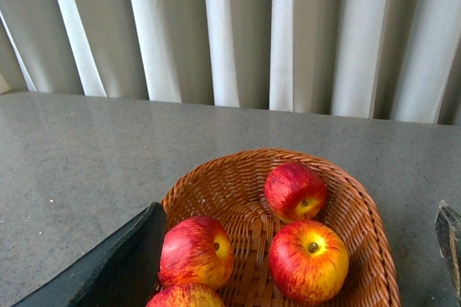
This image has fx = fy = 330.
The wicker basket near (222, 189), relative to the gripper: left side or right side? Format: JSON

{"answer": "left"}

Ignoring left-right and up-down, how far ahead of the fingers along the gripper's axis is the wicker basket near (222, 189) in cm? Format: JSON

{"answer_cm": 26.5}

